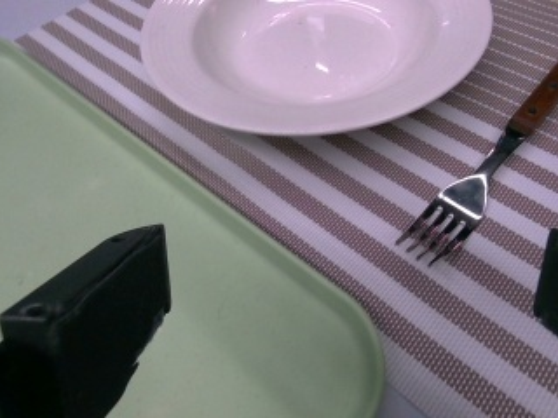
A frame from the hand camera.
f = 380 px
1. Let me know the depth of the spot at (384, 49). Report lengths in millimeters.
241
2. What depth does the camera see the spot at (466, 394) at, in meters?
0.141
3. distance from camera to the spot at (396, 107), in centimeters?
18.1
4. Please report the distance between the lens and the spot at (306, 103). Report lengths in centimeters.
22.7
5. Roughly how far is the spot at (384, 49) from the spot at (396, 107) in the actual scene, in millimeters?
82
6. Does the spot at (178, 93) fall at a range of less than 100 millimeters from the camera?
No
